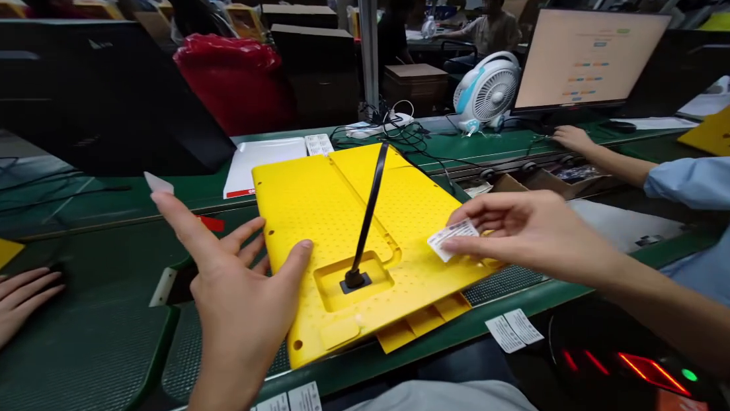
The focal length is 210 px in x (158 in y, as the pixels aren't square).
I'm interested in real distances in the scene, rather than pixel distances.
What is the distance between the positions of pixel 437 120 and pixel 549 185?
0.538m

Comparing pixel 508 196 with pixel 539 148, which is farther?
pixel 539 148

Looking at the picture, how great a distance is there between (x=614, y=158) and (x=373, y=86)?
76.8 centimetres

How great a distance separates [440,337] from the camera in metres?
0.278

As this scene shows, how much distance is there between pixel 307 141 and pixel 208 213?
0.385 m

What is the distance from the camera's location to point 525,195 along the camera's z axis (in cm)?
14.7

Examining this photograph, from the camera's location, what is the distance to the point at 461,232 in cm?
18.0

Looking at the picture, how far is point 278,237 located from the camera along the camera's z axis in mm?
238

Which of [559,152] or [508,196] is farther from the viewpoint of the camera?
[559,152]

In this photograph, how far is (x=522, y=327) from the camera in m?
0.279

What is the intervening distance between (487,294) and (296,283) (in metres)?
0.317

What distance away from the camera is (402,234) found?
0.225 m

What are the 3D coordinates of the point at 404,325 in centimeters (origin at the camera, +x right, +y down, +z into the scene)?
(4.4, 17.6, 23.4)

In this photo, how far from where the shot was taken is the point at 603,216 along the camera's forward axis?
0.698 meters

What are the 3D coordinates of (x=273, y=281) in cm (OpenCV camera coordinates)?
(-6.9, 7.8, 17.5)

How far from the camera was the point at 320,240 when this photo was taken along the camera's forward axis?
0.741ft

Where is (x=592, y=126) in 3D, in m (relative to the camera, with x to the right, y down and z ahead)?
(0.941, -0.437, 0.765)

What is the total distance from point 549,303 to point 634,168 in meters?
0.524

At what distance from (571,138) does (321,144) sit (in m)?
0.787

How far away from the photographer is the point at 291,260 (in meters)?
0.193
